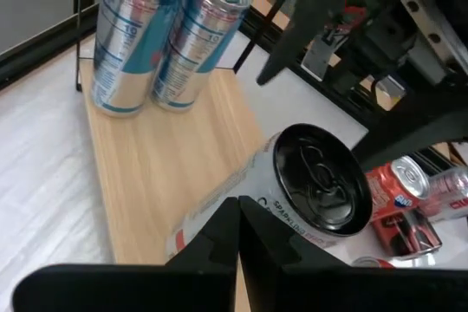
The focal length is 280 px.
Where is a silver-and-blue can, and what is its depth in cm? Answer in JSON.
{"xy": [135, 21], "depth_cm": 18.4}
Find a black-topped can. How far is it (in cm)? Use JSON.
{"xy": [302, 177], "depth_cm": 11.6}
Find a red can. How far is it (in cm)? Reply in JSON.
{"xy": [398, 180], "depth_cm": 29.4}
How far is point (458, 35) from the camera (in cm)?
13.7
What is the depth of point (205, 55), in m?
0.240
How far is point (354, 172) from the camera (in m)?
0.129
